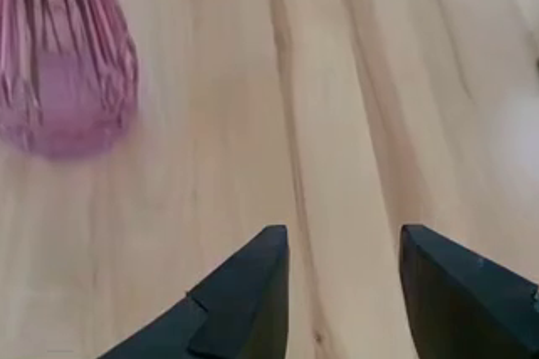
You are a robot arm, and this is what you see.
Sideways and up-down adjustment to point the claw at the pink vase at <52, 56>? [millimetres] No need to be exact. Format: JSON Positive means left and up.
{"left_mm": 103, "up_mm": 23}
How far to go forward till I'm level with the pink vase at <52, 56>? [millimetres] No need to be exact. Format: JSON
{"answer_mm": 113}
